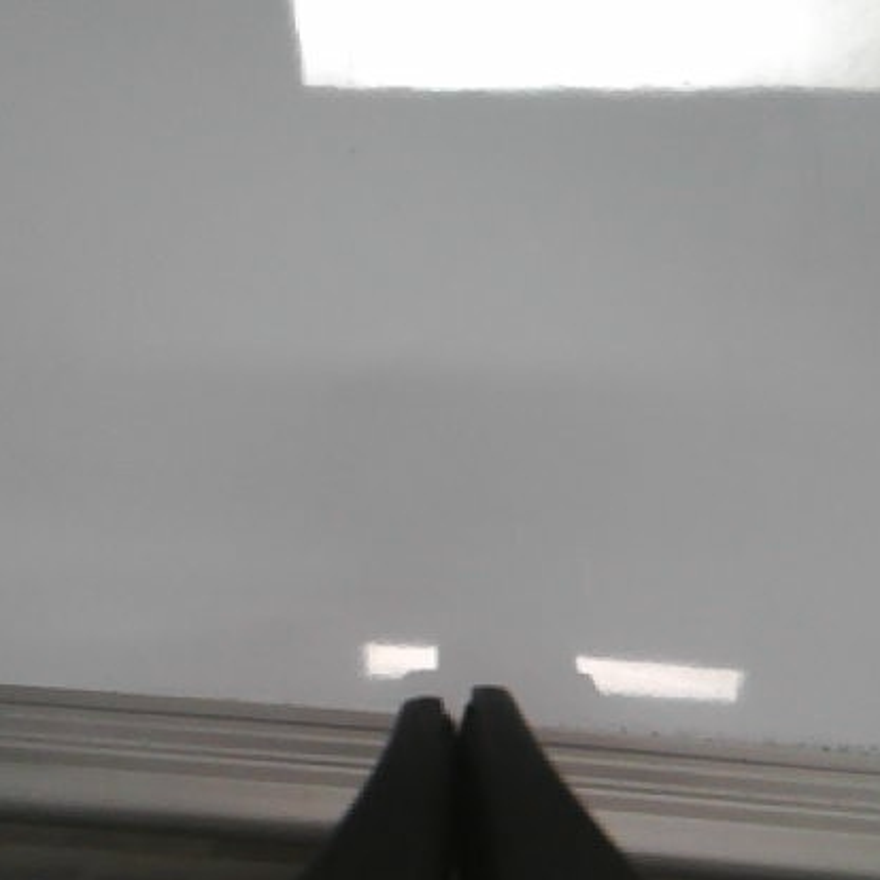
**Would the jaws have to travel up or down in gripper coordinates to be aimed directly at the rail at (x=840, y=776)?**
down

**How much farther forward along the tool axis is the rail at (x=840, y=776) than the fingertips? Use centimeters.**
9.4

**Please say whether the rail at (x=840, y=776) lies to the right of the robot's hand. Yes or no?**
yes

